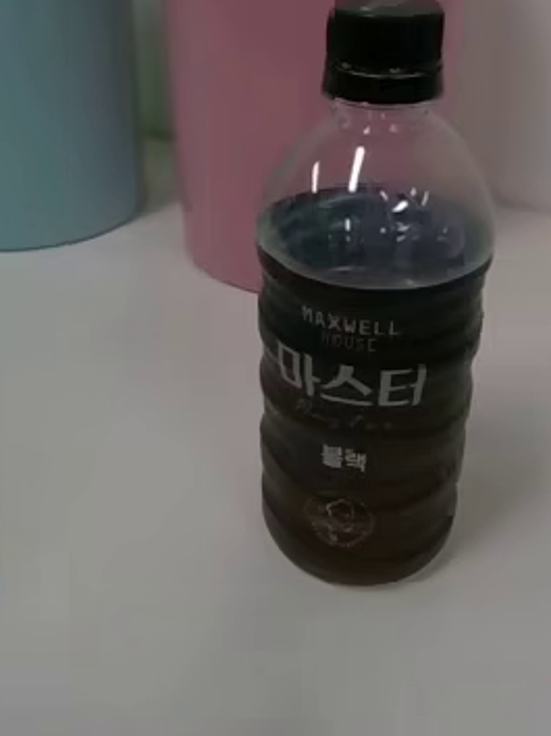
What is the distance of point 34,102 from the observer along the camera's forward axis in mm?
443

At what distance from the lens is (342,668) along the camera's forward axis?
25.7 centimetres

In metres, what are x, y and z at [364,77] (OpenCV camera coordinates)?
(0.022, -0.072, 0.199)

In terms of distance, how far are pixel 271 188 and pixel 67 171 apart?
0.279 metres

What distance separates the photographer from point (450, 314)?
0.727ft

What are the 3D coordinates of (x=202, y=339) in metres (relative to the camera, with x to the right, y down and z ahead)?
(-0.036, -0.014, 0.409)

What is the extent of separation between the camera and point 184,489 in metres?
0.323

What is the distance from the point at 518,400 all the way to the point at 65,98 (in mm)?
293

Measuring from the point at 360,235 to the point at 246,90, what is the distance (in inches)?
7.80

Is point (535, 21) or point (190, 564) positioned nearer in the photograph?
point (190, 564)

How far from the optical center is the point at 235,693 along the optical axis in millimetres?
251

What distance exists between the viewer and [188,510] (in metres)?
0.313

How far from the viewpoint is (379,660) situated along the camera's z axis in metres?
0.259

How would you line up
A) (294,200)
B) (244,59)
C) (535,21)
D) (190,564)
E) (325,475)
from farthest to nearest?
(535,21) → (244,59) → (190,564) → (325,475) → (294,200)

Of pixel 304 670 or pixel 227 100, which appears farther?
pixel 227 100

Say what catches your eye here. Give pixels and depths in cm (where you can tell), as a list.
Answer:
- pink bin [315, 28]
- light blue bin [5, 28]: 41.5 cm
- small PET bottle [375, 331]: 21.7 cm

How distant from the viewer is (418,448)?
245mm

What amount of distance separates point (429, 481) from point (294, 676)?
7.3cm
